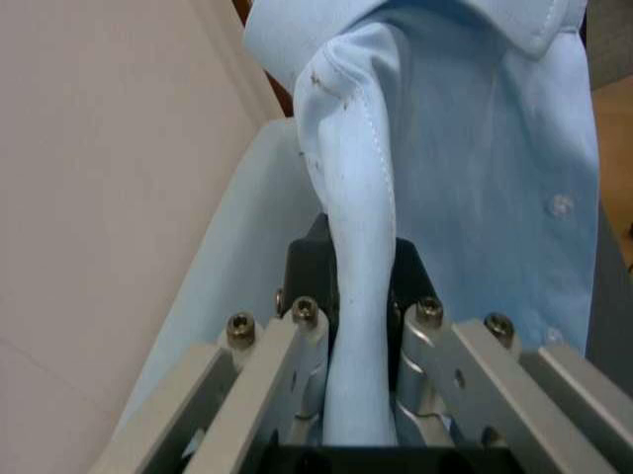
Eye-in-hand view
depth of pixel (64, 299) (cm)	48.9
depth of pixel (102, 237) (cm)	54.7
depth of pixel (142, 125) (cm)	64.5
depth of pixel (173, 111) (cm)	71.4
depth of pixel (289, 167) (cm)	83.0
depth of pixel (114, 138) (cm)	58.7
